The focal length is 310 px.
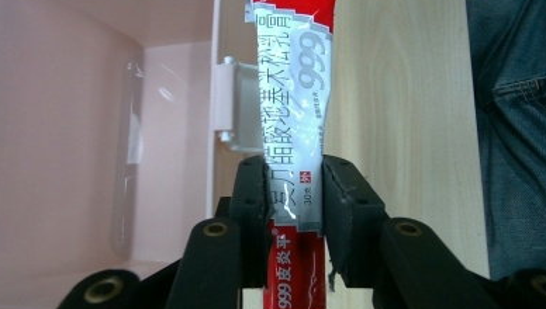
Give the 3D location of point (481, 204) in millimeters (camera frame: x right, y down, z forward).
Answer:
(156, 37, 228)

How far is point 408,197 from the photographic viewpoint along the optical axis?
0.24m

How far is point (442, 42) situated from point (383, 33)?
4.8 cm

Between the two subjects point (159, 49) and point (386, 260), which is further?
point (159, 49)

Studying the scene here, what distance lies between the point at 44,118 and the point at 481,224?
333mm

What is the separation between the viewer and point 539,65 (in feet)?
0.93

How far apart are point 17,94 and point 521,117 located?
1.331ft

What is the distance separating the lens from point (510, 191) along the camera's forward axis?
273 millimetres

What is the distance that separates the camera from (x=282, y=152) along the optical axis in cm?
8.4

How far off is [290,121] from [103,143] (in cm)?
25.4

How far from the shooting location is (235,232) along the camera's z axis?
0.214 ft

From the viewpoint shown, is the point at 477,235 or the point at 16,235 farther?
the point at 477,235

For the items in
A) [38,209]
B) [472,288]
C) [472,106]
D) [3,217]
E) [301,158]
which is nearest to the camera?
[472,288]

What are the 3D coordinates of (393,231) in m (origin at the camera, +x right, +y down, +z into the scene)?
(0.026, 0.017, 0.066)

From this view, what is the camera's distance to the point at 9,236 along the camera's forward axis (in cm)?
19.3

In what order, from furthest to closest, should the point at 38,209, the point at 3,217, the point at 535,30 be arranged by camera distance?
1. the point at 535,30
2. the point at 38,209
3. the point at 3,217

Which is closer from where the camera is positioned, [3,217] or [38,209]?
[3,217]

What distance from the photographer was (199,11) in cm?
25.0

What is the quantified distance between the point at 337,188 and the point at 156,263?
237mm

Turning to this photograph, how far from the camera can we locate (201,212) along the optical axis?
0.27 meters

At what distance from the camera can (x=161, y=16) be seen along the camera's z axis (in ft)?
0.84

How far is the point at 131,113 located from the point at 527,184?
1.208 feet

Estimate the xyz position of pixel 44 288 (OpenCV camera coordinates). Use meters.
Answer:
(-0.147, 0.086, 0.191)
